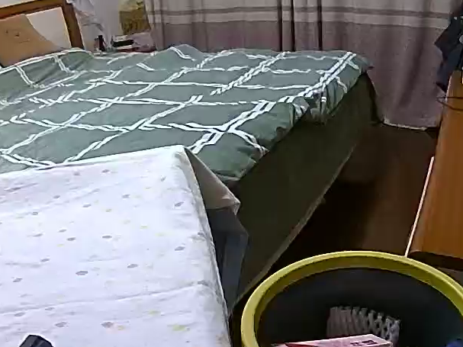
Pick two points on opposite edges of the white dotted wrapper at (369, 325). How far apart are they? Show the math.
Real size: about 8.6 cm
Opposite edges: (327, 319), (400, 331)
Apparent size = sqrt((400 - 327)^2 + (331 - 319)^2) = 74 px
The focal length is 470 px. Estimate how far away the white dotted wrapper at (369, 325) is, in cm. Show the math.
Distance from the camera = focal length * real size / apparent size = 470 * 8.6 / 74 = 54.6 cm
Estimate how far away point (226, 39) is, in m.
3.243
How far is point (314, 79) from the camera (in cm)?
176.4
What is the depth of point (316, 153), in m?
1.588
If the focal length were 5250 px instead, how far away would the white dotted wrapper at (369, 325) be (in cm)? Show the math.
Distance from the camera = focal length * real size / apparent size = 5250 * 8.6 / 74 = 610.1 cm
